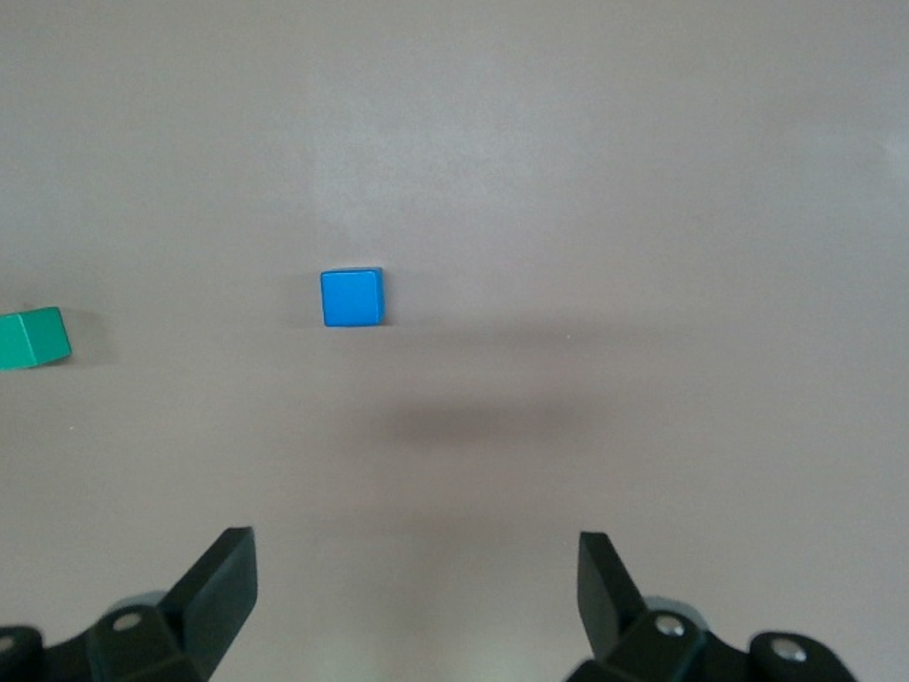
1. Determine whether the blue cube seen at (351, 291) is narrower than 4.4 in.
yes
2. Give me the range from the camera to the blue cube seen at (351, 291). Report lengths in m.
0.49
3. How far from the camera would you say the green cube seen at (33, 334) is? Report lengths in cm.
50
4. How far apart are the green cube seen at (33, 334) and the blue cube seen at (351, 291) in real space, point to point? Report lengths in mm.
302
